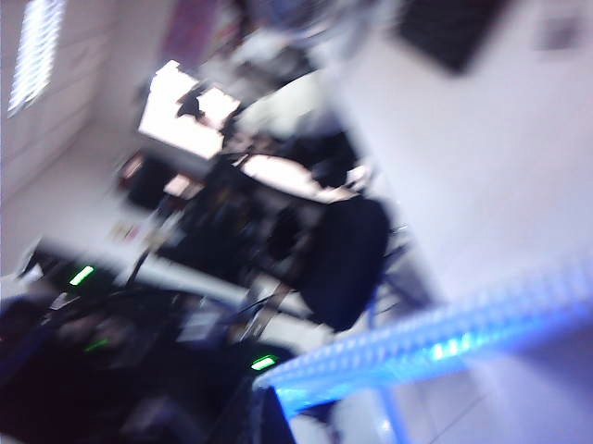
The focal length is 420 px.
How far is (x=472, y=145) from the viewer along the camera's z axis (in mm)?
486

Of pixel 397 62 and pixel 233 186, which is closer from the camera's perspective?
pixel 397 62

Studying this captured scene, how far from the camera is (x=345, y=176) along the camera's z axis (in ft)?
6.583

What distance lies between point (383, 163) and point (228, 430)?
662 mm

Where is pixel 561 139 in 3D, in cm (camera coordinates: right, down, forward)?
(22.4, -7.1, 36.7)

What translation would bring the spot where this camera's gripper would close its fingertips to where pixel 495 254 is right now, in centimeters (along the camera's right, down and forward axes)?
(18.7, -0.6, 29.3)

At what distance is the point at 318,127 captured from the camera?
74.25 inches

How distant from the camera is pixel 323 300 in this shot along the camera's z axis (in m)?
1.563

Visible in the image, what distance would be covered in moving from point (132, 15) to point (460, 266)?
4.861m

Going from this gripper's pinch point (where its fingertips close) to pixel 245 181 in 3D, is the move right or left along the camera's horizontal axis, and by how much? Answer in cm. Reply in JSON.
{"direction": "left", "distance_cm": 23.5}

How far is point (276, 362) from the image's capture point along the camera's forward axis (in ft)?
1.668

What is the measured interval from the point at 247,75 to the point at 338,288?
171.9 centimetres

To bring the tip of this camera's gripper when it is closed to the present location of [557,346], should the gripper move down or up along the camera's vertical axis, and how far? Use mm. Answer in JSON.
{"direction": "down", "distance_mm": 52}

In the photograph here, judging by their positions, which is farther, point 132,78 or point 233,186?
point 132,78

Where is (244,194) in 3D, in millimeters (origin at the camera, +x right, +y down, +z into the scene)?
(-251, -113, 1827)

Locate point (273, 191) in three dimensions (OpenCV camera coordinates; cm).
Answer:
(-12.2, -12.6, 183.7)

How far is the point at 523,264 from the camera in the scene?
35.5cm

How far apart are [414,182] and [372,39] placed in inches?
23.95

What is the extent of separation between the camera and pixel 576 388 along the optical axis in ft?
0.901

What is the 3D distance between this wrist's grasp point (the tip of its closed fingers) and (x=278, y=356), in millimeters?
444

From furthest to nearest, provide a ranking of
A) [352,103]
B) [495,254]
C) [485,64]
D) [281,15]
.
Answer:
[281,15]
[352,103]
[485,64]
[495,254]

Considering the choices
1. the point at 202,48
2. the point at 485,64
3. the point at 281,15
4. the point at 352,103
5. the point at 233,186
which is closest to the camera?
the point at 485,64

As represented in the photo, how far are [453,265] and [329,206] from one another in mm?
1502

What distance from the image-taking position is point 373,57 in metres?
0.979

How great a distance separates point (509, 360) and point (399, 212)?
11.21 inches

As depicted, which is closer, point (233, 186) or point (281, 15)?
point (281, 15)

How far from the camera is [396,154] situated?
0.672 m
